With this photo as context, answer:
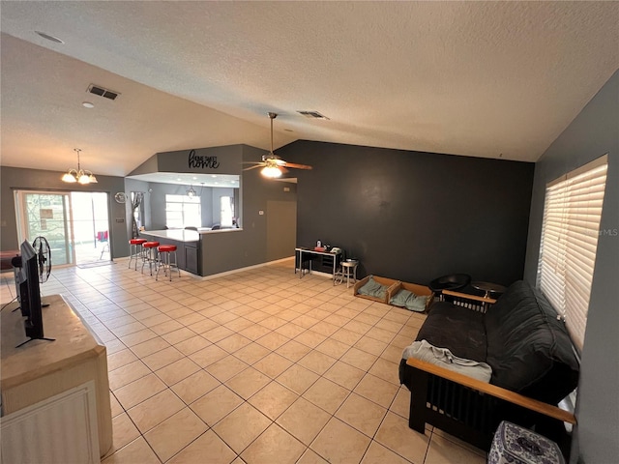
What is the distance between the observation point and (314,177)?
5988 mm

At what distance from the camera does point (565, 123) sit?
82.3 inches

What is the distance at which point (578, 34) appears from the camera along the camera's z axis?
1033 mm

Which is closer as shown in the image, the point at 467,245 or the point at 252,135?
the point at 467,245

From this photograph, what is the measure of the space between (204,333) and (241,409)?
146cm

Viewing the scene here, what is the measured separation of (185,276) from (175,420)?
428 centimetres

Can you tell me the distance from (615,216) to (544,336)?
34.6 inches

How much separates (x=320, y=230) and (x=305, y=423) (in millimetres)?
4369

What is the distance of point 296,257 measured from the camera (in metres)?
6.41

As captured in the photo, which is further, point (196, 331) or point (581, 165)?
point (196, 331)

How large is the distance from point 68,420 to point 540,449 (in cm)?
259

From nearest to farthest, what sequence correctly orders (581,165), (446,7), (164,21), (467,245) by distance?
(446,7) < (164,21) < (581,165) < (467,245)

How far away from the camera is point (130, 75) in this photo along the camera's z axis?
2.78m

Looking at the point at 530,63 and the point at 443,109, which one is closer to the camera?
the point at 530,63

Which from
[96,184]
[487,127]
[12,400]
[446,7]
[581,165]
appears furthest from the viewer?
[96,184]

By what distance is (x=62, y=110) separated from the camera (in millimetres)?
3600

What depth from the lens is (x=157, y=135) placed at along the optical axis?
5.01 m

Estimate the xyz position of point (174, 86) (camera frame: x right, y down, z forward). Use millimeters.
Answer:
(-1566, -1689, 2926)

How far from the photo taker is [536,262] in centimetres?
309

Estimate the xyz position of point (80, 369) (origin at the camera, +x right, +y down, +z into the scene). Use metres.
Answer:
(-1.33, 0.80, 1.46)

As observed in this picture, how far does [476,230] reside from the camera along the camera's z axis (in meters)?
4.25

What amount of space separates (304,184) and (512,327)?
15.8 feet

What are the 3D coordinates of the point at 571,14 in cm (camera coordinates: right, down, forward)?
(97, -80, 93)
